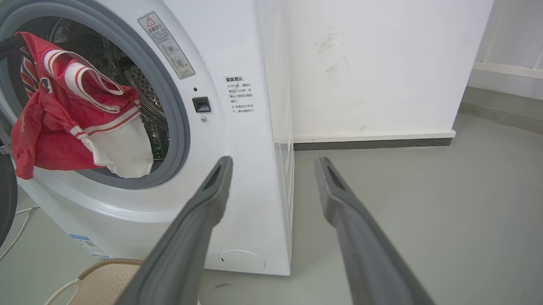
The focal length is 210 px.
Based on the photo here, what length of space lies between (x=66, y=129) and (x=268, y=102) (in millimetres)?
286

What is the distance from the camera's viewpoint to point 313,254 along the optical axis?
0.59 metres

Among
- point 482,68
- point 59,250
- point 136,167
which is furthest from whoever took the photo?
point 482,68

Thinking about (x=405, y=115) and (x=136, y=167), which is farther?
(x=405, y=115)

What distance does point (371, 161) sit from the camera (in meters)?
0.88

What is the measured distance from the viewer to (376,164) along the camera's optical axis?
2.842ft

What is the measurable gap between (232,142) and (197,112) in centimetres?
6.9

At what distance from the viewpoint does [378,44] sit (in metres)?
0.72

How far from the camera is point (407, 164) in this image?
835 mm

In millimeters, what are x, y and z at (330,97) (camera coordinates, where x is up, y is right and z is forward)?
(218, 248, 861)

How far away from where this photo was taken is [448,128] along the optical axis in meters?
0.85

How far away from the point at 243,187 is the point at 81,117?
0.26m

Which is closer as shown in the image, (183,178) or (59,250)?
(183,178)

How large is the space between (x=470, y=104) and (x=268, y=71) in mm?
1348

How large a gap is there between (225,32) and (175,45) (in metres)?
0.08

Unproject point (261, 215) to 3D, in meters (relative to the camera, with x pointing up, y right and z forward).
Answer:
(-0.125, -0.016, 0.395)

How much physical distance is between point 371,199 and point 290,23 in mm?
681

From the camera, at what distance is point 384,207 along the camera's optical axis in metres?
0.69

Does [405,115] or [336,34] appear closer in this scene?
[336,34]

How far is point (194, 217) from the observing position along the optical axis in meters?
0.07

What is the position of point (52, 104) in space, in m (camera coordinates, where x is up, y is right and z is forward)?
(0.061, -0.292, 0.265)

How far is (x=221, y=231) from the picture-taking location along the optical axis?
17.32 inches

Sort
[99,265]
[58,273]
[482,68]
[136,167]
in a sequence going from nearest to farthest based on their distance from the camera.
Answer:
[136,167] → [99,265] → [58,273] → [482,68]
